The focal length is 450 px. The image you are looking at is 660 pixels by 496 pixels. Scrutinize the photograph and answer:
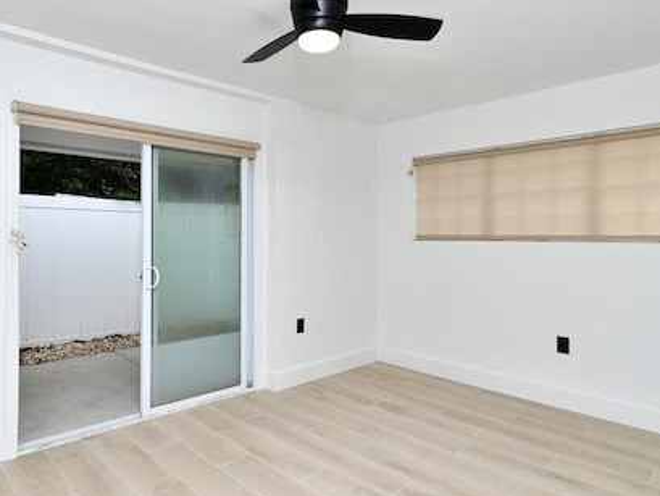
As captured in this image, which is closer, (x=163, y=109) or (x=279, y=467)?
(x=279, y=467)

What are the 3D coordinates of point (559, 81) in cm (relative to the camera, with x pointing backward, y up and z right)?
(-358, 124, 166)

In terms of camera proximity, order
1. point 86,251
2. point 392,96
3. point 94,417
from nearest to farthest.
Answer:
point 94,417 < point 392,96 < point 86,251

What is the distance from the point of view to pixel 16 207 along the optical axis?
7.97 ft

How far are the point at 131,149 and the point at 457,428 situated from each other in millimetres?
3807

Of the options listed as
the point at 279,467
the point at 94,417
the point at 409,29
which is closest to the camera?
the point at 409,29

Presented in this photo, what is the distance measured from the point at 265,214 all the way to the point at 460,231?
5.89 feet

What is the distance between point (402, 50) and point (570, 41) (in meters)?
0.95

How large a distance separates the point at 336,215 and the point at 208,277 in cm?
143

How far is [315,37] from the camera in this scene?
1.94m

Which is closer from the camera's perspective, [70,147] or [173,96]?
[173,96]

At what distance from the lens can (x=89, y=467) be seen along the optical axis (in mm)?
2375

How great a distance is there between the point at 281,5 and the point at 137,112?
1.32 meters

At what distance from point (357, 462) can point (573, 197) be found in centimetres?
256

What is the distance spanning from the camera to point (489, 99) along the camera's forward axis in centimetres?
399

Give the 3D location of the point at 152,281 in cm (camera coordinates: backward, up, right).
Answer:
(-311, -24, -129)

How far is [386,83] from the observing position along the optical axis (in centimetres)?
346

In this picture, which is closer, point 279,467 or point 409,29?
point 409,29

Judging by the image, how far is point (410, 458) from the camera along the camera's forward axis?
2.76 meters

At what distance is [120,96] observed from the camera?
2853 millimetres

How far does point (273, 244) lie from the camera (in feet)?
12.4

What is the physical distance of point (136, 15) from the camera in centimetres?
226

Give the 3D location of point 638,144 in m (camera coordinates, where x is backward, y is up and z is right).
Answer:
(-3.45, 0.73, 2.11)
